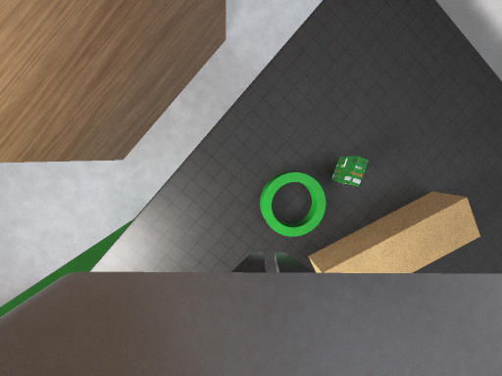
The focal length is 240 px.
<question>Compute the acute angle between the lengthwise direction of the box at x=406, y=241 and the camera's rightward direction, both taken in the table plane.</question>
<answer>26°.</answer>
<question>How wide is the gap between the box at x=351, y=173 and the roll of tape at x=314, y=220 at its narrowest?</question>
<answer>1.1 inches.</answer>
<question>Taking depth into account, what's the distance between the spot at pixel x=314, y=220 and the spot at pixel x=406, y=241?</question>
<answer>5.6 inches.</answer>
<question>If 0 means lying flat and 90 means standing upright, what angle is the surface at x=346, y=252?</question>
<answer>90°.</answer>
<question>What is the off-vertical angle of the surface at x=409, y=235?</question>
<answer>89°.</answer>
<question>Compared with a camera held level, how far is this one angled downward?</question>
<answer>81°.</answer>
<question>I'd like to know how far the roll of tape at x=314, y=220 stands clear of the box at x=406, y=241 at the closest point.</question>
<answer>2.0 inches.</answer>
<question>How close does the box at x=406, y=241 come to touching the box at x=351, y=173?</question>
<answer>3.7 inches.</answer>
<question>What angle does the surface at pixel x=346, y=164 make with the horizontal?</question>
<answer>90°.</answer>
